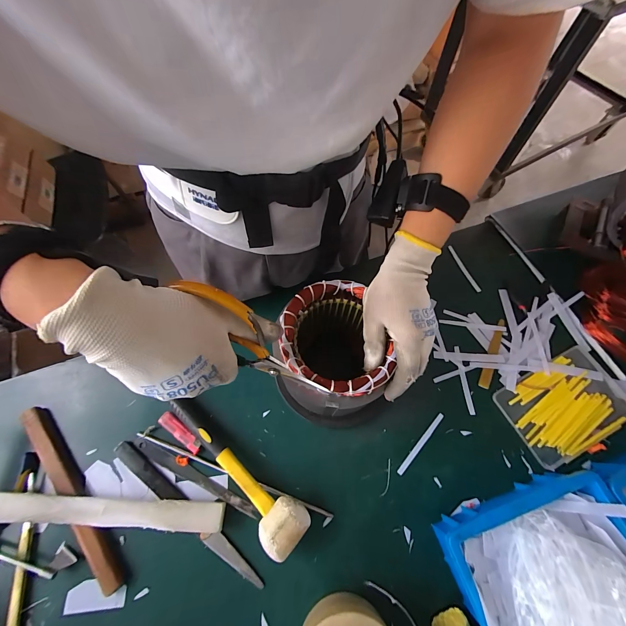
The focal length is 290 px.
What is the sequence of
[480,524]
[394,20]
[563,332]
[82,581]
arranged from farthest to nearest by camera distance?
1. [563,332]
2. [82,581]
3. [480,524]
4. [394,20]

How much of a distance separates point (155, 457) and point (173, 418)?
5.7 cm

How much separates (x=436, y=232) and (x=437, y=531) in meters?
0.376

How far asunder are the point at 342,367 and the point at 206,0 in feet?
1.393

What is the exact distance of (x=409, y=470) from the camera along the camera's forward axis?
41.4 centimetres

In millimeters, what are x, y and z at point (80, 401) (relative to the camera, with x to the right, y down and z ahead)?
(-377, 143, 463)

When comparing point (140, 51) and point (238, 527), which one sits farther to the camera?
point (238, 527)

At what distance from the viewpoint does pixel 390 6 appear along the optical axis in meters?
0.162

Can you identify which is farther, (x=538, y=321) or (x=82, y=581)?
(x=538, y=321)

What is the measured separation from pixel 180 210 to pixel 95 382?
33.0 cm

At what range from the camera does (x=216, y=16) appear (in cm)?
14.3

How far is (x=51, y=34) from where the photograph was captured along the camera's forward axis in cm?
14.3

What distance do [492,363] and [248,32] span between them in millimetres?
515

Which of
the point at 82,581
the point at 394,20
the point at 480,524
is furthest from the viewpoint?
the point at 82,581

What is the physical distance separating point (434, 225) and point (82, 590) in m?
0.603

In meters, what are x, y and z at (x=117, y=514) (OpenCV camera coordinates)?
(-0.250, 0.257, 0.367)

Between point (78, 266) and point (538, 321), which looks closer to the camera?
point (78, 266)

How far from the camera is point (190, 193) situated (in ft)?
1.056

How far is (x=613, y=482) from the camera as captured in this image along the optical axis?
338 mm

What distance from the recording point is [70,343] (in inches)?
6.67

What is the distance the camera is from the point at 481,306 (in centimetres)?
51.9

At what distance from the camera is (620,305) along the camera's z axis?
0.470 meters

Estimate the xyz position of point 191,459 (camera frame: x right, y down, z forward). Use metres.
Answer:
(-0.178, 0.215, 0.421)
